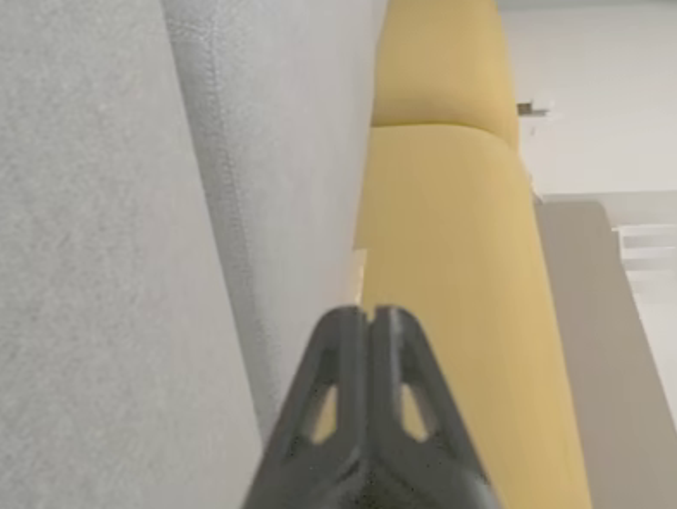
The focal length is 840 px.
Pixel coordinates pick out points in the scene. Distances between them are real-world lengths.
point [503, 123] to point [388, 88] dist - 0.9ft
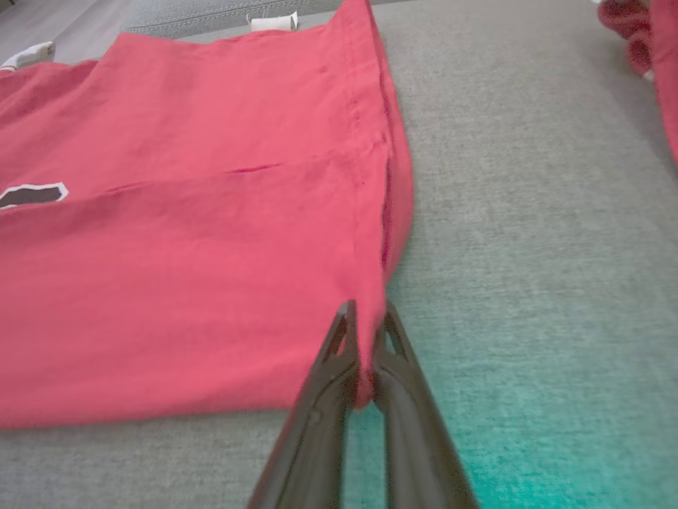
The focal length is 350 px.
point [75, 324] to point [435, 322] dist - 0.4ft
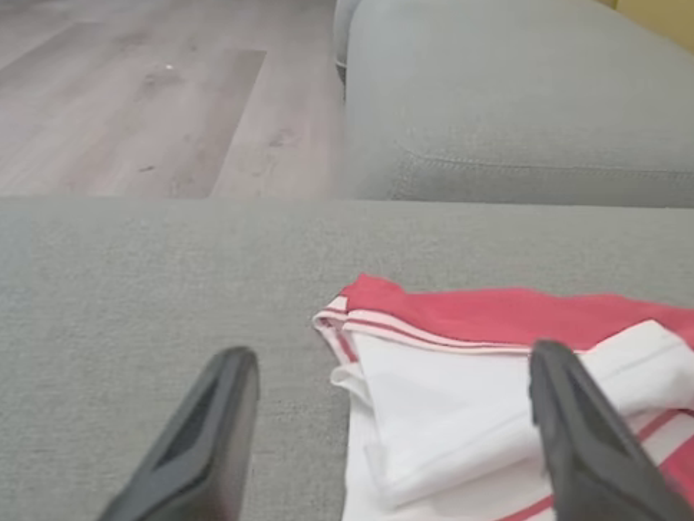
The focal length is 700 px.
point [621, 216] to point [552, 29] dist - 2.4ft
